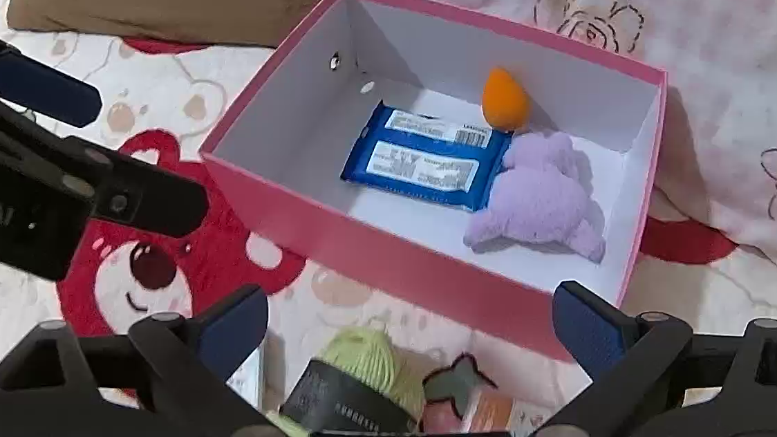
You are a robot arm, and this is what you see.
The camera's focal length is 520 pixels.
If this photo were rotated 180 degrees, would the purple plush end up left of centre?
yes
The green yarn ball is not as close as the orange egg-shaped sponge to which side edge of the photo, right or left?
right
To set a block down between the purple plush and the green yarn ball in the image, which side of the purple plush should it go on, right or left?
left
